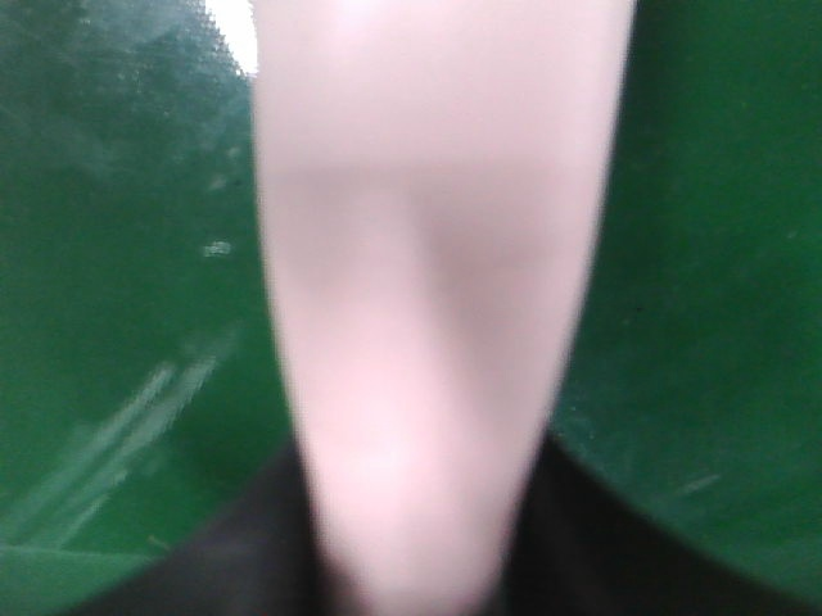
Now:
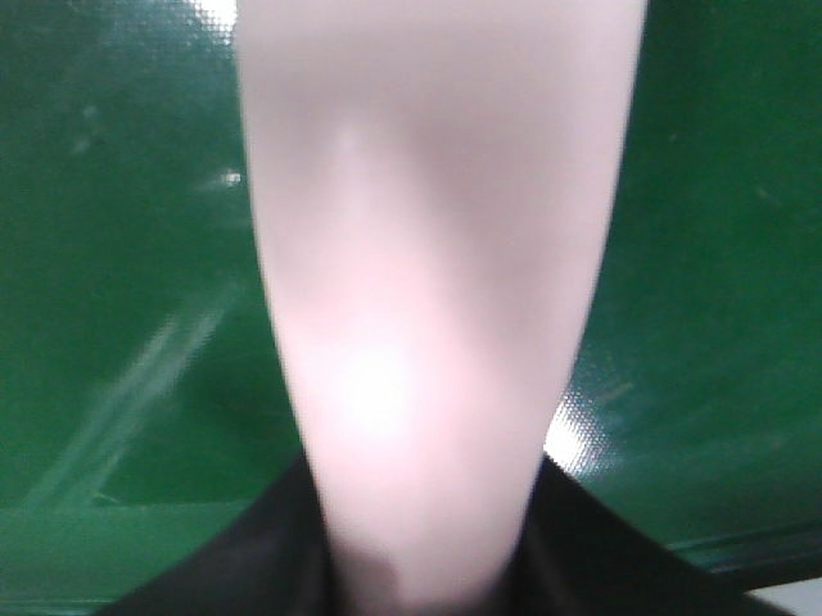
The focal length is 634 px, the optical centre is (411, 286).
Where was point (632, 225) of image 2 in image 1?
[740, 315]
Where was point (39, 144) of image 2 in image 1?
[177, 178]
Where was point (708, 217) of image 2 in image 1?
[814, 315]
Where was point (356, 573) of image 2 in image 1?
moved
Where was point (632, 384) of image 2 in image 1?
[719, 475]
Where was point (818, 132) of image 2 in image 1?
out of view
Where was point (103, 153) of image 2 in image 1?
[238, 193]
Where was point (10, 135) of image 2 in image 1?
[151, 166]
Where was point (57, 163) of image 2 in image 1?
[190, 198]
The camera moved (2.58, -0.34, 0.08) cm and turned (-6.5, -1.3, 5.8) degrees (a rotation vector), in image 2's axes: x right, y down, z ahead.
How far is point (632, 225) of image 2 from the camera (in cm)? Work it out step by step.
Match in image 1: (740, 315)
Lens distortion: small
Corrected for the turn = (740, 315) rotated by (6.5, 1.3, -5.8) degrees = (758, 208)
Shift in x = 758 - 632 = 126 px
Pixels from centre = 758 - 411 = 347 px
Depth = (focal length · move right - pixels from centre · move ahead) / shift = (634 · 2.58 - 347 · 0.08) / 126 = (1635.72 - 27.76) / 126 = 1607.96 / 126 = 12.8 cm
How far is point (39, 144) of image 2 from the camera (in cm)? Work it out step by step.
Match in image 1: (177, 178)
Lens distortion: small
Corrected for the turn = (177, 178) rotated by (6.5, 1.3, -5.8) degrees = (174, 128)
Shift in x = 174 - 39 = 135 px
Pixels from centre = 174 - 411 = -237 px
Depth = (focal length · move right - pixels from centre · move ahead) / shift = (634 · 2.58 - (-237) · 0.08) / 135 = (1635.72 - (-18.96)) / 135 = 1654.68 / 135 = 12.3 cm
